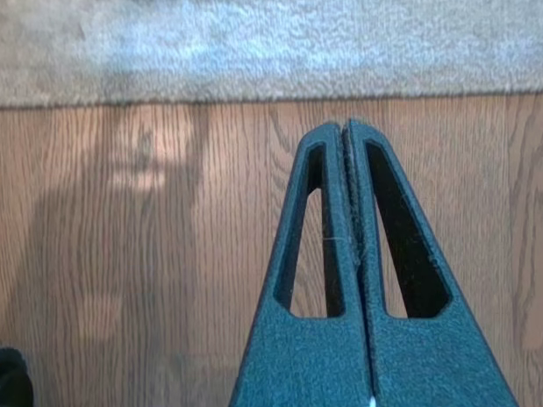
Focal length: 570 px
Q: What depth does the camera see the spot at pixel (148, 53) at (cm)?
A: 60cm
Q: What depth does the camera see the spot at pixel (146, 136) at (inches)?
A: 24in
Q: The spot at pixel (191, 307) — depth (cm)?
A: 62cm
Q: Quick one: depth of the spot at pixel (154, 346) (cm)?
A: 63cm
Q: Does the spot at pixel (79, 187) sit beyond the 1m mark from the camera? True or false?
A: false
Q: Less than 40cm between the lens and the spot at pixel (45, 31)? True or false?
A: false
